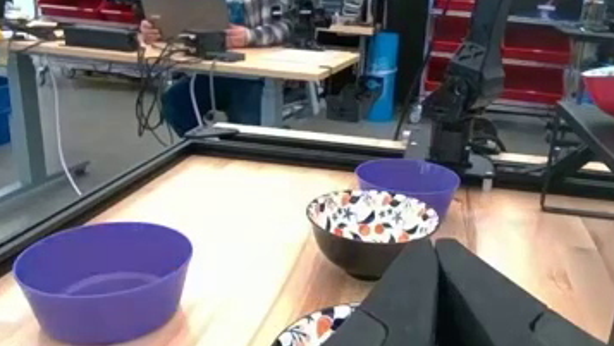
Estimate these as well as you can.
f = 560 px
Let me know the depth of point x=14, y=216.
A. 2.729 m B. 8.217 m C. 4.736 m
A.
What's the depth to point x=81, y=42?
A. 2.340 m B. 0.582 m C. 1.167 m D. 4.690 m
A.
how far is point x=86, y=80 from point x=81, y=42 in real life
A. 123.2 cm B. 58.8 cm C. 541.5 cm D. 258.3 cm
D.
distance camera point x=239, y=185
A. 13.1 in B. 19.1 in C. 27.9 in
C.
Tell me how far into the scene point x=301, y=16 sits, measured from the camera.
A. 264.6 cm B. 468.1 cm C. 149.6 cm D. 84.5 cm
A.
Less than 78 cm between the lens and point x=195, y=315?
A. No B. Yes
B.
